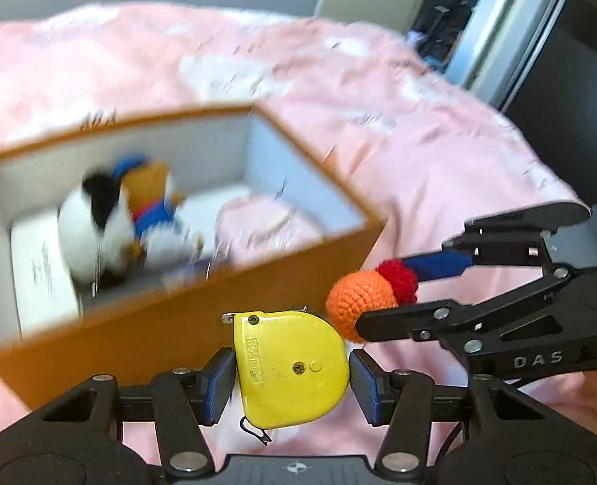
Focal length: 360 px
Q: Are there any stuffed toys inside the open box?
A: Yes, there are stuffed toys in the box.
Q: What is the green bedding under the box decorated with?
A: The bedding is pink, with white patches.
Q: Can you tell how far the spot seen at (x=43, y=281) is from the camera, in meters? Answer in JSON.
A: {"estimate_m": 0.250}
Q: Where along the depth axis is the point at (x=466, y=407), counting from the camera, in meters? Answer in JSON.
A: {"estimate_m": 0.083}
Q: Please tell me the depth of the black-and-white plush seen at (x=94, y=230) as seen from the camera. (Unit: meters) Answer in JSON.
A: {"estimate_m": 0.263}
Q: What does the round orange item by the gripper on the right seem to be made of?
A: Crocheted yarn
